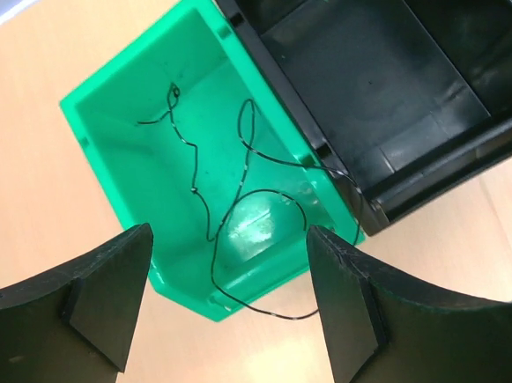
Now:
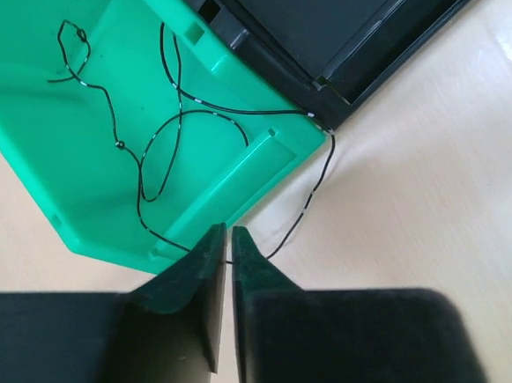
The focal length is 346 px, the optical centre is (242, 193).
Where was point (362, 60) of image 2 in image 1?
[407, 196]
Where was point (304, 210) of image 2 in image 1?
hidden
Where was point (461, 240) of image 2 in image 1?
hidden
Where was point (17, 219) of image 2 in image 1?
[48, 236]
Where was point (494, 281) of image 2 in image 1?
hidden
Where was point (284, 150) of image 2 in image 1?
hidden
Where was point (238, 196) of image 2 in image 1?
[290, 269]
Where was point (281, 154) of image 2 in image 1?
hidden
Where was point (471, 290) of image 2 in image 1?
hidden
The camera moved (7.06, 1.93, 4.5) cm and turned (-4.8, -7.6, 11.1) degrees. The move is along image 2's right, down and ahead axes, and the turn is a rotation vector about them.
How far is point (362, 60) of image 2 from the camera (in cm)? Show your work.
Match in image 1: (407, 196)
Lens distortion: small
Without the rotation = (407, 196) rotated by (4.8, 7.6, -11.1) degrees = (463, 127)
Shift in x = 463 - 362 = 101 px
Pixels from centre = 463 - 242 = 221 px
Depth = (focal length * move right - pixels from centre * move ahead) / shift = (346 * 7.06 - 221 * 4.5) / 101 = (2442.76 - 994.5) / 101 = 1448.26 / 101 = 14.3 cm
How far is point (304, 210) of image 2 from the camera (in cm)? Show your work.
Match in image 1: hidden, so can't triangulate
Estimated depth ≈ 20.3 cm
